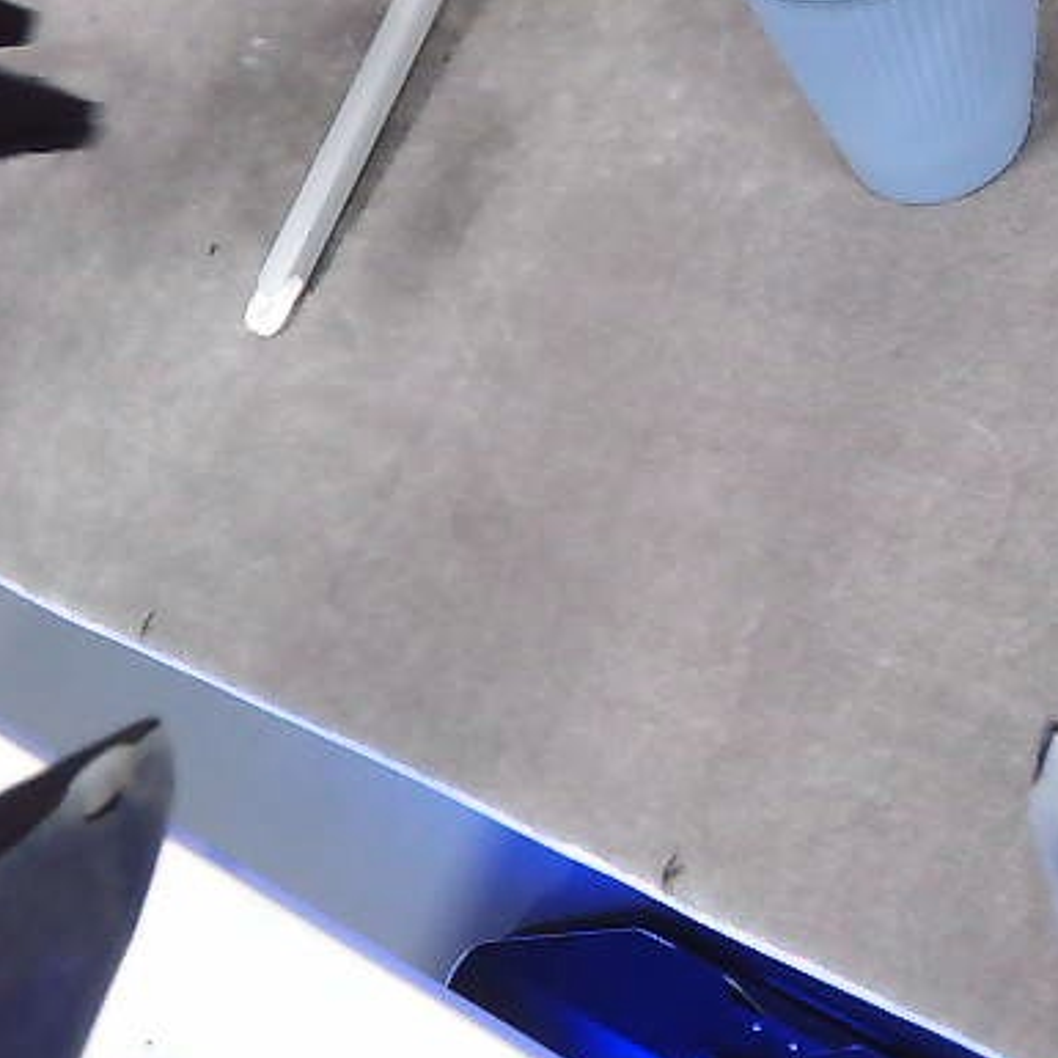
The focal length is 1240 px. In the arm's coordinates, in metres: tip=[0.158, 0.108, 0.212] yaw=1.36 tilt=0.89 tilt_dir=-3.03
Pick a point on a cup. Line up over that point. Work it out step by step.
Cup: at (908, 61)
Going straight down, the gripper lands at: (898, 965)
Gap right in the picture ≈ 0.033 m
Gap up in the picture ≈ 0.203 m
Picture right, in the arm's axes = (cos(yaw), sin(yaw)) = (cos(1.36), sin(1.36)) = (0.209, 0.978)
Picture up, in the arm's axes = (-sin(yaw), cos(yaw)) = (-0.978, 0.209)
Move = gap right · picture right + gap up · picture up = 0.033 · (0.209, 0.978) + 0.203 · (-0.978, 0.209) = (-0.192, 0.075) m
New position = tip + move = (0.158, 0.108) + (-0.192, 0.075) = (-0.034, 0.183) m
Length of the move = √((-0.192)² + 0.075²) = 0.206 m
Lined up before moving (within 0.02 m)? 0.206 ≥ 0.02, so no
